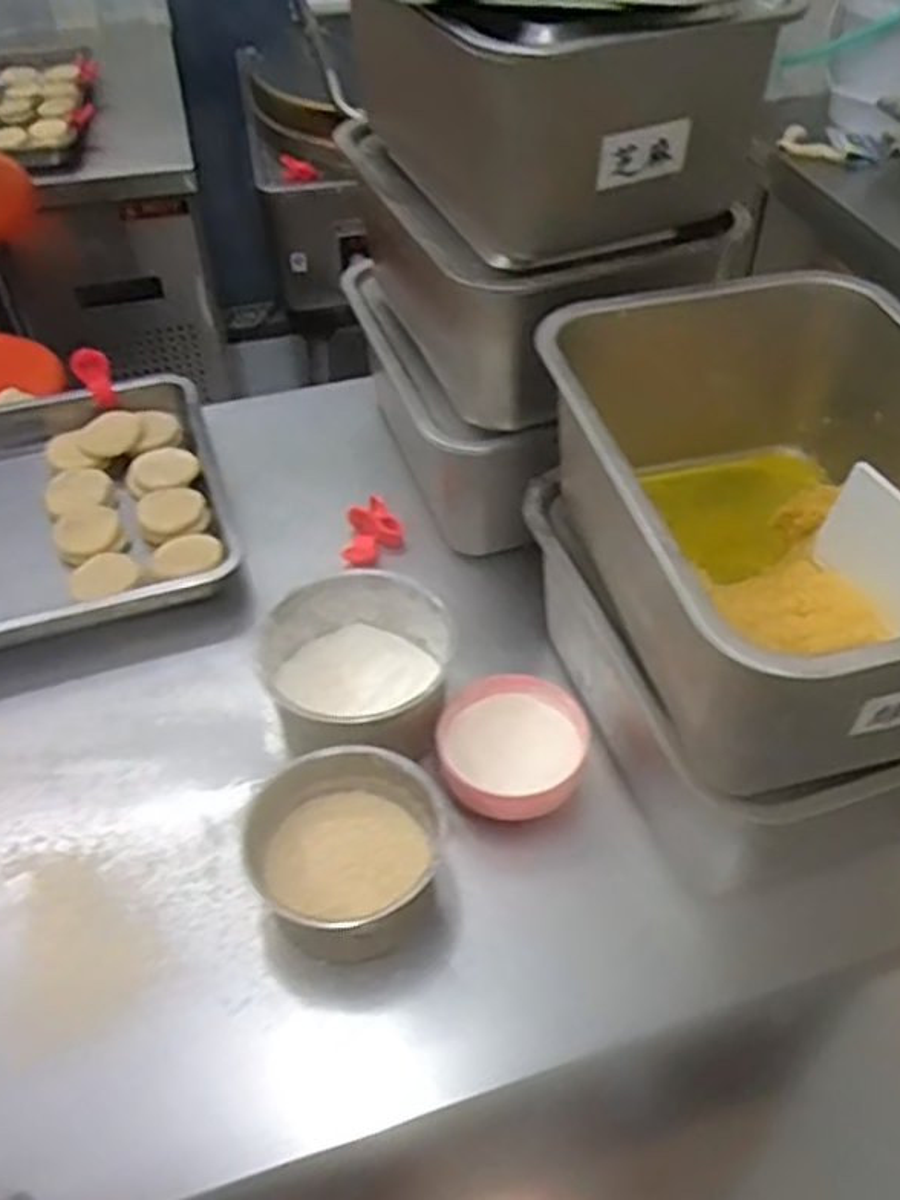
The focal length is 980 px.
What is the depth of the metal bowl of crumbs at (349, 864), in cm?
66.9
